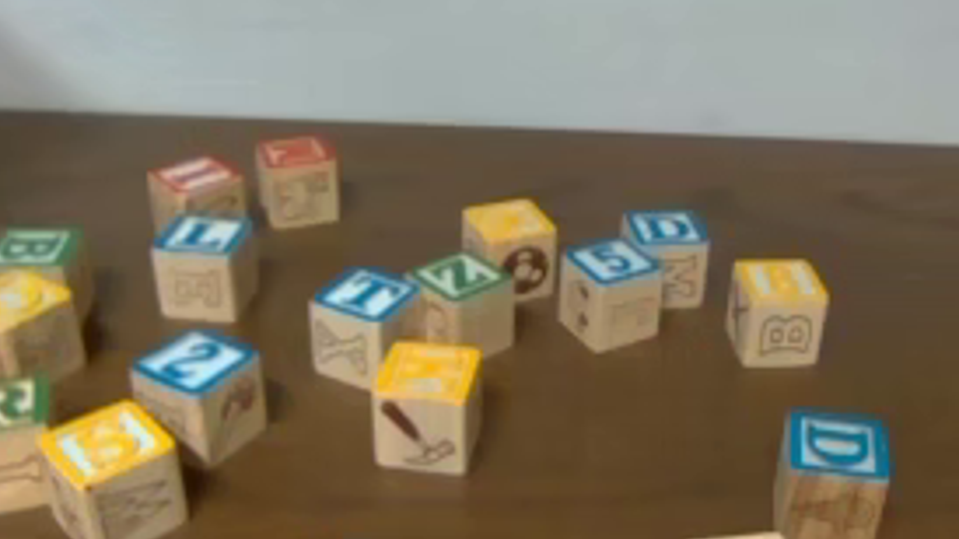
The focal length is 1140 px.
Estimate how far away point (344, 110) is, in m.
0.61
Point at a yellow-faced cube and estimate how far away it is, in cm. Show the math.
Position in the image: (113, 453)
Edge pixels: (55, 505), (177, 454)
Span in the image = √((177 − 55)² + (505 − 454)²) = 132 px
True span ≈ 3.6 cm
Depth = focal length × true span ÷ span in the image = 1140 × 3.6 ÷ 132 = 31.1 cm
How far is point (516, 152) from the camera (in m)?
0.60
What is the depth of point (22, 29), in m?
0.58
